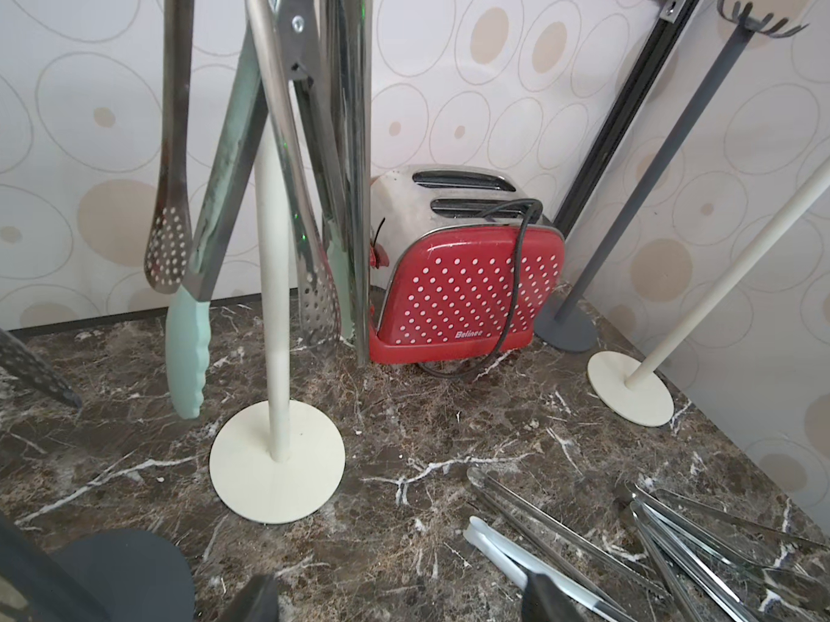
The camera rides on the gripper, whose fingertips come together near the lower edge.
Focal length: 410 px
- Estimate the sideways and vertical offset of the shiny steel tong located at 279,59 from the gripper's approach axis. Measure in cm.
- To line the gripper up with the shiny steel tong located at 279,59 in its own frame, it should move 4.6cm left and 11.6cm up.
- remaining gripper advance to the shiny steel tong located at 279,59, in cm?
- Moving straight along its axis, the tool tip reaches the level of the shiny steel tong located at 279,59 after 13.0cm.
